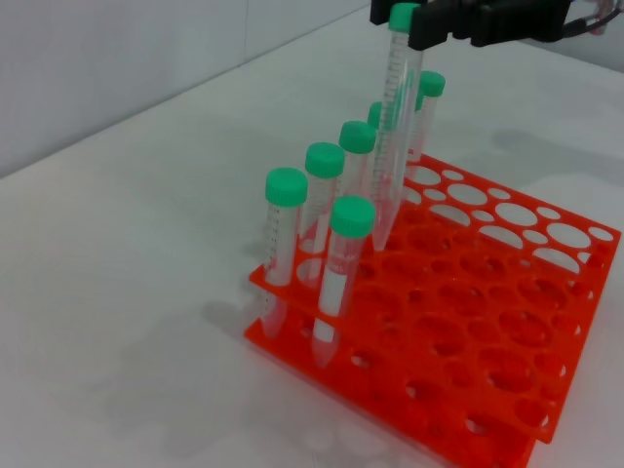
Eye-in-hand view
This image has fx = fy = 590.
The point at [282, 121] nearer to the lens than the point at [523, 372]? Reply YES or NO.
NO.

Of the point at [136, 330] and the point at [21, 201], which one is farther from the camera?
point at [21, 201]

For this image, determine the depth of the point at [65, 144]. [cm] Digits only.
48.6

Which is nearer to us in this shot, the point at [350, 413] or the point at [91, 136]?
point at [350, 413]

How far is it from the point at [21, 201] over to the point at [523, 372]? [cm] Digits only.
33.5

